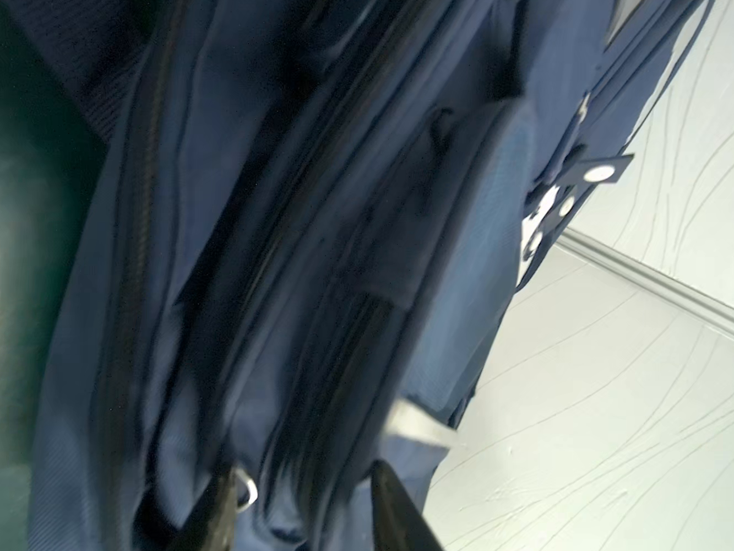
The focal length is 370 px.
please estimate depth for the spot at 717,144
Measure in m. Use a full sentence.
In camera coordinates, the spot at 717,144 has a depth of 0.504 m.
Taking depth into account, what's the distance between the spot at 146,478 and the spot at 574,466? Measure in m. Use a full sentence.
From the spot at 146,478 to the spot at 574,466 it is 0.792 m.
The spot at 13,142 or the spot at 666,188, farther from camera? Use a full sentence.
Of the spot at 13,142 and the spot at 666,188, the more distant from the viewpoint is the spot at 666,188.
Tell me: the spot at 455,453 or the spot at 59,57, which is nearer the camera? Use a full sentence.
In this photo, of the spot at 455,453 and the spot at 59,57, the one closer to the camera is the spot at 59,57.
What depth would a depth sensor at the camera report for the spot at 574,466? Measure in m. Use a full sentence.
The camera's distance to the spot at 574,466 comes out to 0.715 m.
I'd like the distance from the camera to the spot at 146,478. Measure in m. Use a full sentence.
From the viewpoint of this photo, the spot at 146,478 is 0.089 m away.
